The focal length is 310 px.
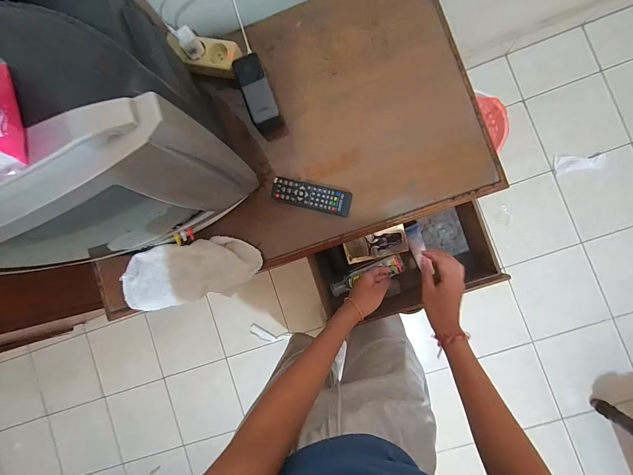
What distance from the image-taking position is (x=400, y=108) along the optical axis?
620 mm

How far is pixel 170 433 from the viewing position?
1546 mm

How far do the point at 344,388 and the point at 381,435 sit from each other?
116 millimetres

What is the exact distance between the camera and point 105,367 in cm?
152.2

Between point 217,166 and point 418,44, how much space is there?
0.46 m

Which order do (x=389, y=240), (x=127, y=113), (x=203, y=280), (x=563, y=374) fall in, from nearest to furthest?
(x=127, y=113) → (x=203, y=280) → (x=389, y=240) → (x=563, y=374)

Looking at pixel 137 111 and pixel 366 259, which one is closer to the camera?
pixel 137 111

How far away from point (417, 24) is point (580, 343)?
1.29m

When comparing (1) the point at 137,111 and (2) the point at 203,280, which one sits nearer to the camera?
(1) the point at 137,111

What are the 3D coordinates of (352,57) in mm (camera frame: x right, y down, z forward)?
(70, -349, 598)

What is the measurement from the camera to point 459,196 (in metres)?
0.57

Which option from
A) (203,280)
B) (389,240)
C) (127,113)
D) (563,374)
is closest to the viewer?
(127,113)

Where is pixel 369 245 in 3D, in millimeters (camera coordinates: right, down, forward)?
(117, 18, 683)

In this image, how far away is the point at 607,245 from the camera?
120.5 cm

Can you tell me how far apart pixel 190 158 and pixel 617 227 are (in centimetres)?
156.2

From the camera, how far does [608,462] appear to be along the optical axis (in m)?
1.13

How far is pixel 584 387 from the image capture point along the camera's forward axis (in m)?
1.16

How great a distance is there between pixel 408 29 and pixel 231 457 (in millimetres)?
716

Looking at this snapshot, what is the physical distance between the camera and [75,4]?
0.36 meters

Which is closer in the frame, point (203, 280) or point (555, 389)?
point (203, 280)

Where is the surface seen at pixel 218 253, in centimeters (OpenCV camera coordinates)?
(-18.5, 3.1, 58.5)

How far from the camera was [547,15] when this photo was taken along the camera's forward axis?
1188 mm

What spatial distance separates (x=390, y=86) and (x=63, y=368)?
6.395 feet
